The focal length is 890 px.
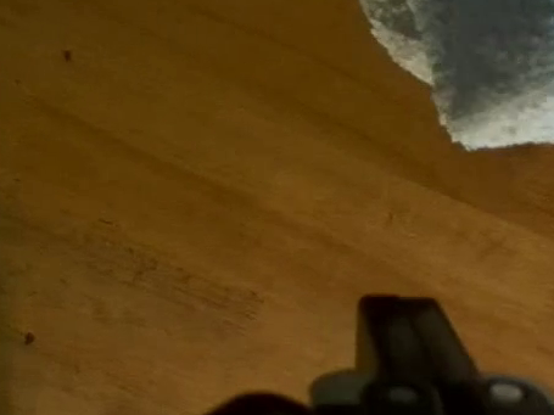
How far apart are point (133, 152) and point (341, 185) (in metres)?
0.095

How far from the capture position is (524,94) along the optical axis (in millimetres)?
163

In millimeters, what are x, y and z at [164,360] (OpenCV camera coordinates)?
(-55, 75, 430)

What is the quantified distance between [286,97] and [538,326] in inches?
5.71

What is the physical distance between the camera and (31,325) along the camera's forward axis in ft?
1.446

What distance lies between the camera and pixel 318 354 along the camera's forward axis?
0.412 m

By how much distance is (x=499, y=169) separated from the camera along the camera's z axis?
1.206 ft

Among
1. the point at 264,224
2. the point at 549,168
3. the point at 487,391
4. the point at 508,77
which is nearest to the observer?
the point at 487,391

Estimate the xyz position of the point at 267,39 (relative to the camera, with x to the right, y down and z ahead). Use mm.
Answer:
(-4, -70, 372)

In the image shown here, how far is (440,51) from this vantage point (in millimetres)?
179

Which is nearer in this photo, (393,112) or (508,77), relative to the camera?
(508,77)

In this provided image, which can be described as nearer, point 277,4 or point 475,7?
point 475,7

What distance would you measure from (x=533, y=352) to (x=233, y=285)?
135mm

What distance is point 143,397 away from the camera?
440 mm

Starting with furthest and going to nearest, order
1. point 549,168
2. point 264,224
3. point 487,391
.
1. point 264,224
2. point 549,168
3. point 487,391

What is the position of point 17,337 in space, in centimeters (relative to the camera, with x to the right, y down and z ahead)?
(-13.1, 6.6, 44.5)

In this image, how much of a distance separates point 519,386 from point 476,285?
0.258 m

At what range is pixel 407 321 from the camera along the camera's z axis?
156 mm

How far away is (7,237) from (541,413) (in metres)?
0.348

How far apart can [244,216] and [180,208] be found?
3.0 cm

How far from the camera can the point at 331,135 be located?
1.242 feet

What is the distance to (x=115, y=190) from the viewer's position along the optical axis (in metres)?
0.409
